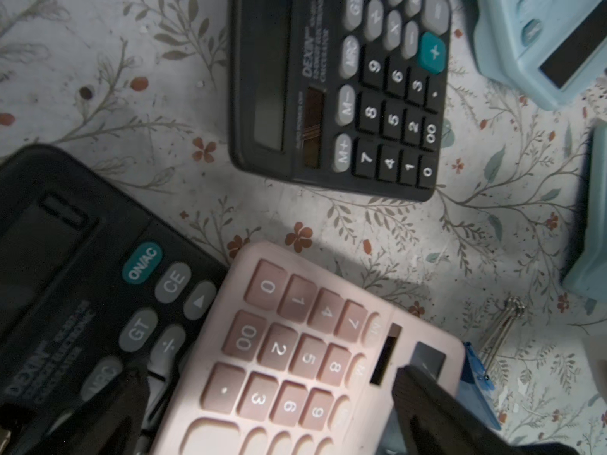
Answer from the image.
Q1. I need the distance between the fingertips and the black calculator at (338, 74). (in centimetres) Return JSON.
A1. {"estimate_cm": 13}

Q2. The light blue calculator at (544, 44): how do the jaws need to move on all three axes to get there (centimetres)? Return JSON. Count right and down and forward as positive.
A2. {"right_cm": 18, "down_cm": -11, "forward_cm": 13}

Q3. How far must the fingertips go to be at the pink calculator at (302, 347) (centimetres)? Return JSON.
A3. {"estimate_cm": 3}

